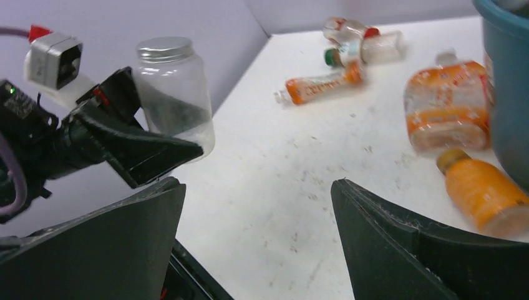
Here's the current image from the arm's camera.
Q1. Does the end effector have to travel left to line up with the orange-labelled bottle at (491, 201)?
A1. no

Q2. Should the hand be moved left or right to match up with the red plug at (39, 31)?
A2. left

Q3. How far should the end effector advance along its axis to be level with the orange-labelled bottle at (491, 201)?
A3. 6.7 centimeters

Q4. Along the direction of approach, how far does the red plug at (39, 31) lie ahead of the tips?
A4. 16.0 centimeters

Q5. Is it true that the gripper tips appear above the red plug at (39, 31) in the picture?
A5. no

